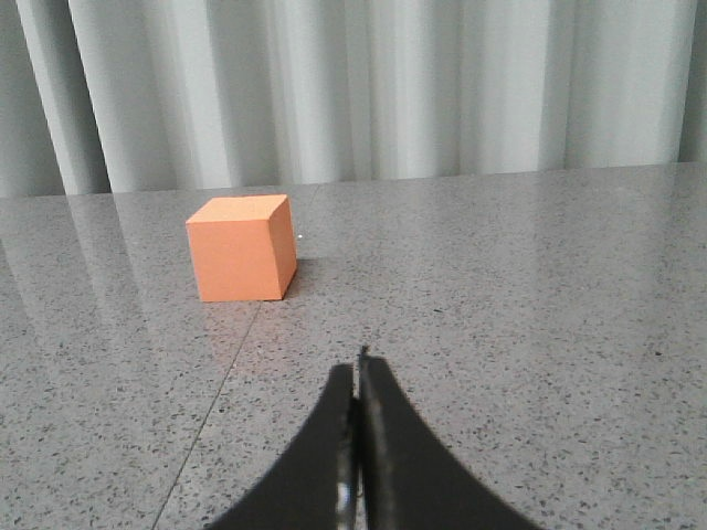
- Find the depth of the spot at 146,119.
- 28.1 inches
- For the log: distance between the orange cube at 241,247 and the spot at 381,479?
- 12.5 inches
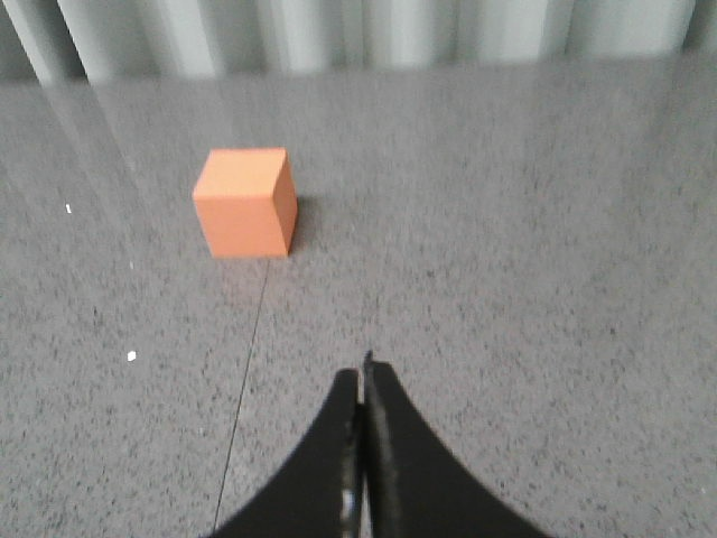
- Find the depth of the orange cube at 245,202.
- 15.6 inches
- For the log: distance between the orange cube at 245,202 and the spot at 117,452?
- 7.1 inches
